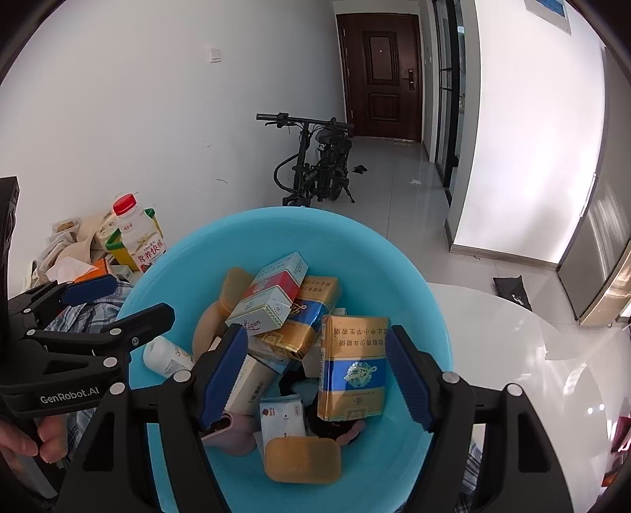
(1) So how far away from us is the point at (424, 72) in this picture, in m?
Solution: 2.352 m.
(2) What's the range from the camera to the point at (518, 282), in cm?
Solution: 108.5 cm.
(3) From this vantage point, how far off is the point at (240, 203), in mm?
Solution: 1316 mm.
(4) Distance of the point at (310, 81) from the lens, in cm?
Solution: 187.8 cm.
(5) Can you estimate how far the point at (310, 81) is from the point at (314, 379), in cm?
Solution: 252.2 cm.
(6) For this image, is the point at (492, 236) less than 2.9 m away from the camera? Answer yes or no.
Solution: Yes.
